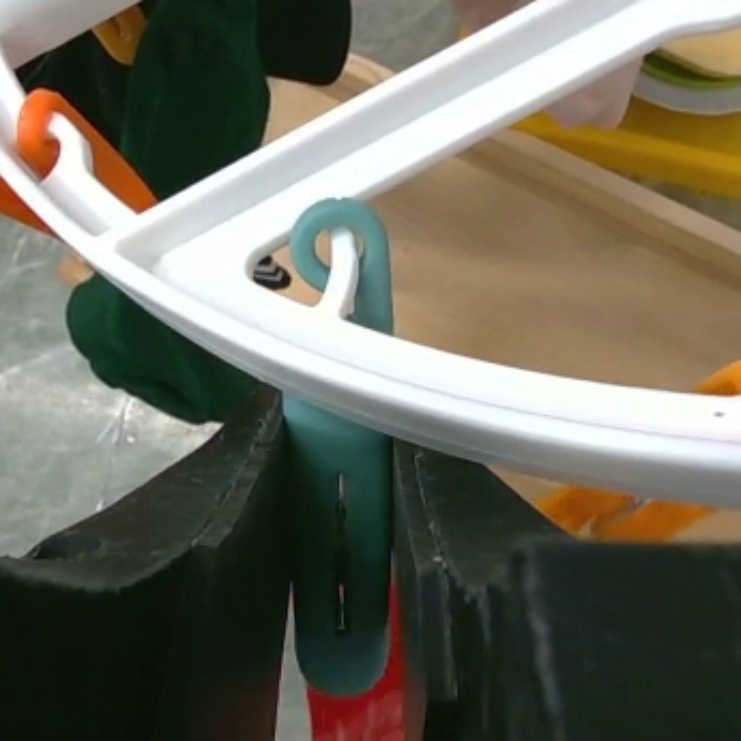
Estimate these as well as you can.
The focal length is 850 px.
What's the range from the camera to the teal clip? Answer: 4.6 inches.
